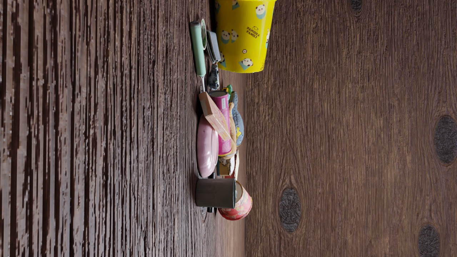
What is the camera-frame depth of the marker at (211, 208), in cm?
108.2
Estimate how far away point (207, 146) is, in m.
0.96
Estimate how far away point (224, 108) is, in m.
1.05
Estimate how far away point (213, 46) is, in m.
1.03
